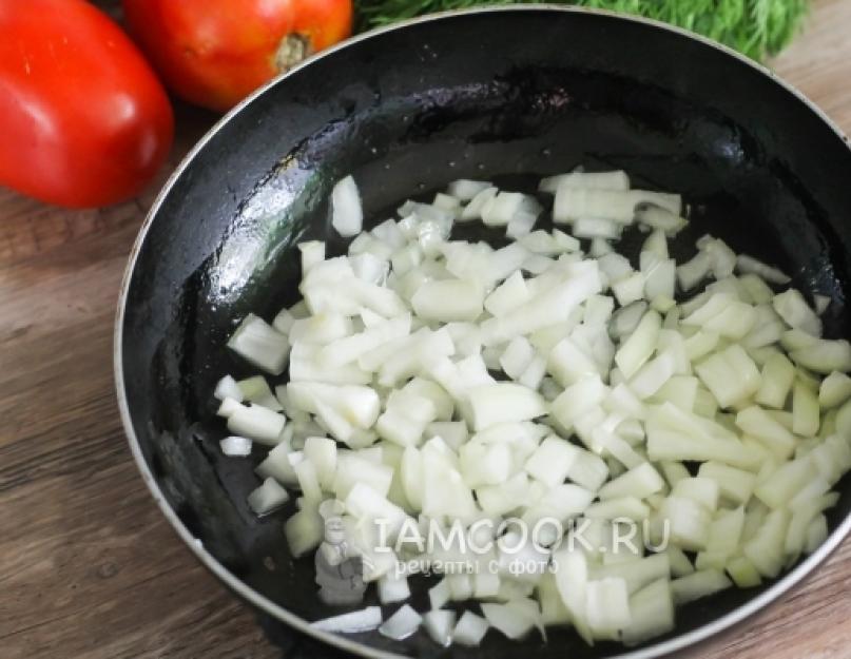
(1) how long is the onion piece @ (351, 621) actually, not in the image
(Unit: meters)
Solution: 0.020 m
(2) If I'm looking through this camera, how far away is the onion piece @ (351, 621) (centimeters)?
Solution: 42.6 cm
